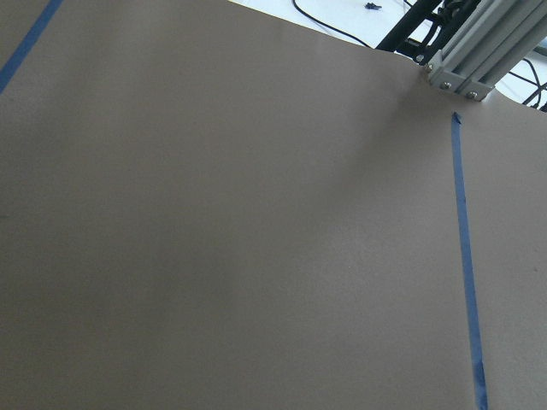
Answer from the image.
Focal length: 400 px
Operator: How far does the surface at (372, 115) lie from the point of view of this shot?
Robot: About 15.2 inches.
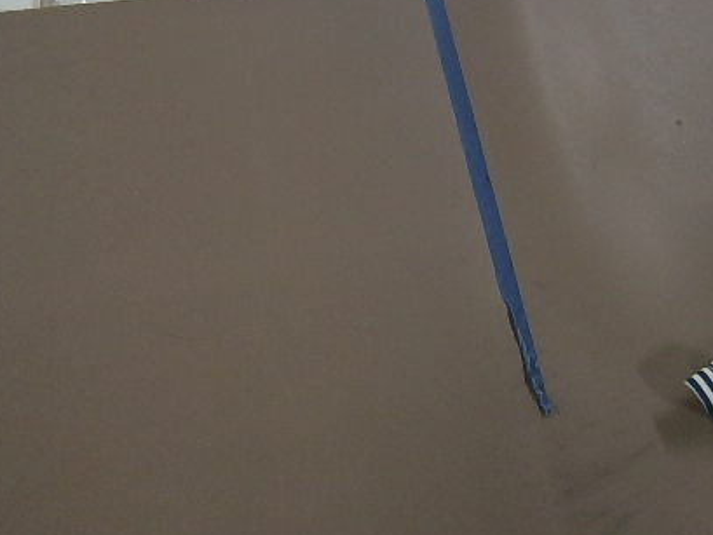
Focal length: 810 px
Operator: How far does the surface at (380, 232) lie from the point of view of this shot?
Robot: About 16.0 inches.
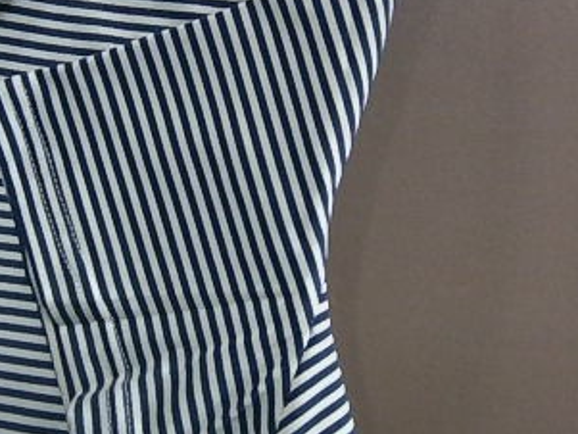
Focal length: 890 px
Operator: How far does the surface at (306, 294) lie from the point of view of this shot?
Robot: About 12.7 inches.
